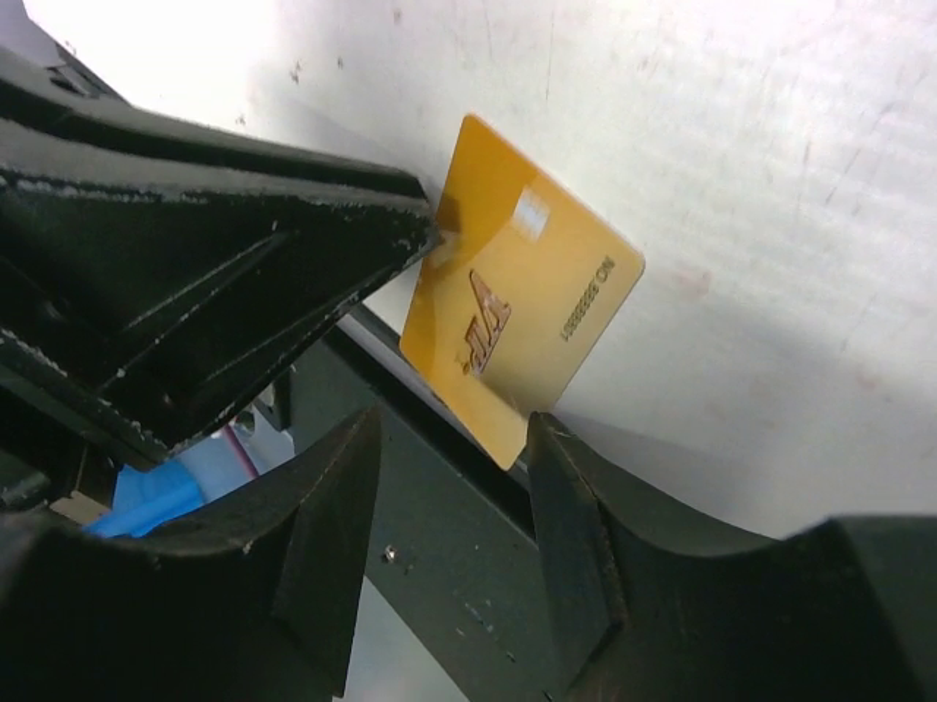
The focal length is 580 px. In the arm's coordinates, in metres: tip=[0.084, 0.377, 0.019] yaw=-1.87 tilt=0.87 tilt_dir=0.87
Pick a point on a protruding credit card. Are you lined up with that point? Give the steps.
Protruding credit card: pixel (529, 277)
Going straight down, the gripper lands at: (503, 392)
Gap right in the picture: about 0.007 m
Gap up in the picture: about 0.038 m
Picture right, in the arm's axes = (cos(yaw), sin(yaw)) = (cos(-1.87), sin(-1.87)) = (-0.295, -0.956)
Picture up, in the arm's axes = (-sin(yaw), cos(yaw)) = (0.956, -0.295)
Move = gap right * picture right + gap up * picture up = 0.007 * (-0.295, -0.956) + 0.038 * (0.956, -0.295) = (0.034, -0.018) m
Target = tip + move = (0.084, 0.377) + (0.034, -0.018) = (0.118, 0.359) m
Length of the move = sqrt(0.034^2 + (-0.018)^2) = 0.038 m
Lined up (within 0.02 m)? 0.038 >= 0.02, so no
